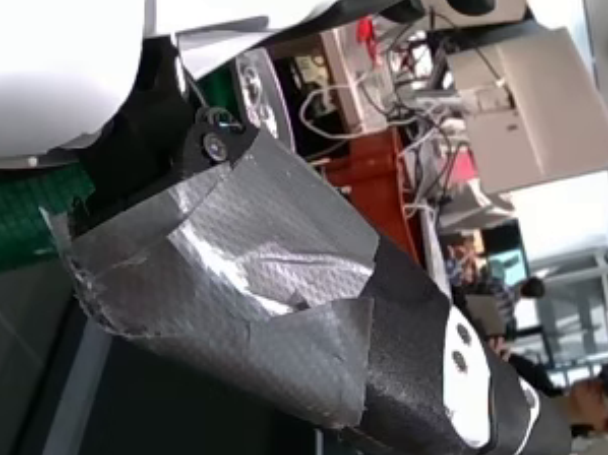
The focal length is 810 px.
Q: Looking at this photo, what's the depth of the surface at <236, 425>, in meters? Tell me briefly.
A: Estimated at 0.29 metres.
Q: Does the surface at <511, 84> appear deeper in the image than the surface at <340, 161>?
A: Yes.
Q: Distance of the surface at <523, 124> from the lens, in meters? Tell me briefly.
A: Around 1.78 metres.
Q: How far is the surface at <497, 114> from me, looking through this camera, in meters? Answer in a sentence.
A: That's 1.84 metres.
Q: How much is the distance from the surface at <236, 425> to the surface at <511, 84>, in meters? Tell me briefly.
A: Close to 1.72 metres.
